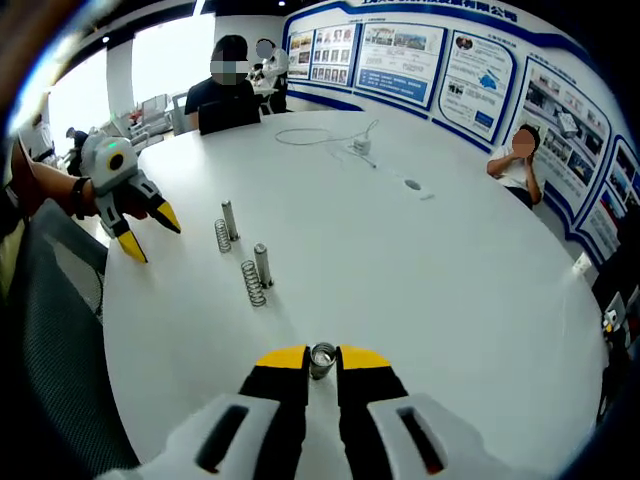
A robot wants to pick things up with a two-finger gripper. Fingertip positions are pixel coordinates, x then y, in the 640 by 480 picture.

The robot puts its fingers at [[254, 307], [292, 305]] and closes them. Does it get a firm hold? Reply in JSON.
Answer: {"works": false, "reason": "misses"}

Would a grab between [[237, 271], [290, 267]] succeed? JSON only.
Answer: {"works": true}

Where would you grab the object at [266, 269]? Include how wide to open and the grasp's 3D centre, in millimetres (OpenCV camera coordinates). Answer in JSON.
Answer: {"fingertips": [[243, 264], [285, 271]], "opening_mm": 44, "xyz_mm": [-58, 21, 199]}

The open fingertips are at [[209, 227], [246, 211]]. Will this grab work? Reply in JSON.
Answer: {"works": true}

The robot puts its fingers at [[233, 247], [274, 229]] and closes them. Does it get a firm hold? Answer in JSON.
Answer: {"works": false, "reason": "misses"}

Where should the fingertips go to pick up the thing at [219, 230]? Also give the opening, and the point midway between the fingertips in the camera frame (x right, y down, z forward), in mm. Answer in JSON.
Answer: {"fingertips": [[209, 232], [244, 209]], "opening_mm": 56, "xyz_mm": [-118, -33, 240]}

